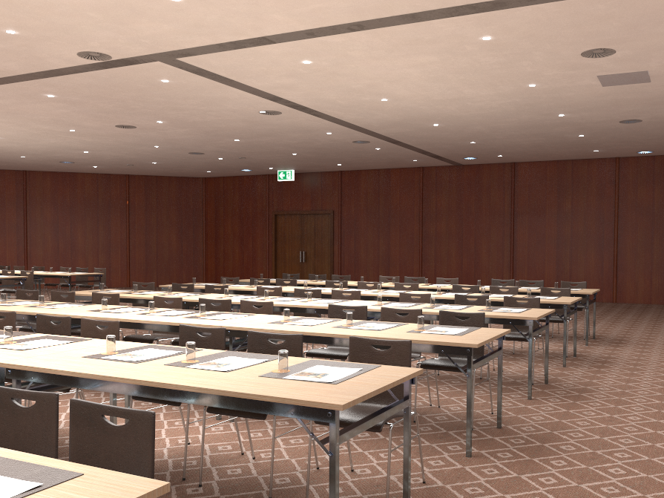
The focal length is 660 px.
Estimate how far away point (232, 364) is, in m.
3.813
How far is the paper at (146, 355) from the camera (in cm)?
410.5
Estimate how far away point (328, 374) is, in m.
3.535
